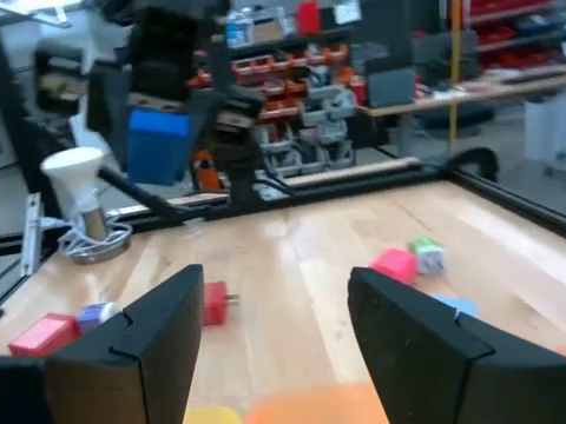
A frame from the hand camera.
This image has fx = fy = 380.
Does the claw lie to the right of the pink block at (394, 264) here? Format: JSON
Answer:
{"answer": false}
In relation to the red block at (53, 331), is the pink block at (394, 264) right or left in the image? Format: JSON
Answer:
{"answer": "right"}
To drag the red block at (53, 331) across to the pink block at (394, 264), does it go up or down in the image? Format: JSON
Answer:
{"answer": "up"}
